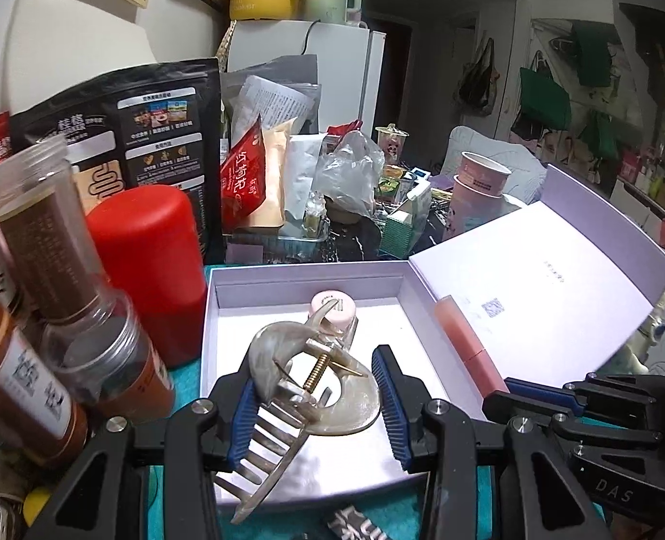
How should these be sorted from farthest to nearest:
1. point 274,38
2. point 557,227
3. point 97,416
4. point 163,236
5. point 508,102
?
point 508,102, point 274,38, point 557,227, point 163,236, point 97,416

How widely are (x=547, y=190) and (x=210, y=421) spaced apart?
441 millimetres

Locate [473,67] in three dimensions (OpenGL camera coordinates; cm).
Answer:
(111.8, 156.7, -170.0)

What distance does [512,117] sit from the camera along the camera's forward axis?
1.477 metres

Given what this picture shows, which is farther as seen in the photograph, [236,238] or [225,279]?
[236,238]

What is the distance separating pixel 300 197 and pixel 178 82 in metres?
0.221

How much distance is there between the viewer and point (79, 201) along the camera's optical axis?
0.122m

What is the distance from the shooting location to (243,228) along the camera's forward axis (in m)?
0.363

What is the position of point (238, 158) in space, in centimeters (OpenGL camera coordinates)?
(-12.7, 15.3, -36.9)

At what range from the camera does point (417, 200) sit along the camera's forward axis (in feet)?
1.345

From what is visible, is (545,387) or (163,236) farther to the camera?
(163,236)

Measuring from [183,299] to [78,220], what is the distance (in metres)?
0.120

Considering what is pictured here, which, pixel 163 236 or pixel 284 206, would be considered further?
pixel 284 206

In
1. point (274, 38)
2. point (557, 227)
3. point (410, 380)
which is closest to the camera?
point (410, 380)

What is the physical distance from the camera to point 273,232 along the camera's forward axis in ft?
1.197

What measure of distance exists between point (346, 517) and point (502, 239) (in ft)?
1.060

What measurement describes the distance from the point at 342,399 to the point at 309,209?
31.5cm

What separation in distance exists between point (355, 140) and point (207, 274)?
0.304m

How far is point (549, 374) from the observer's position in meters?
0.189

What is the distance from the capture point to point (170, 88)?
0.761 feet

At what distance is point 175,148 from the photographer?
0.856ft

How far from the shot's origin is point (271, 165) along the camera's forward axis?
0.372m

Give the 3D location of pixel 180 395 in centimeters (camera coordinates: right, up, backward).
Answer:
(-13.8, -11.5, -22.6)
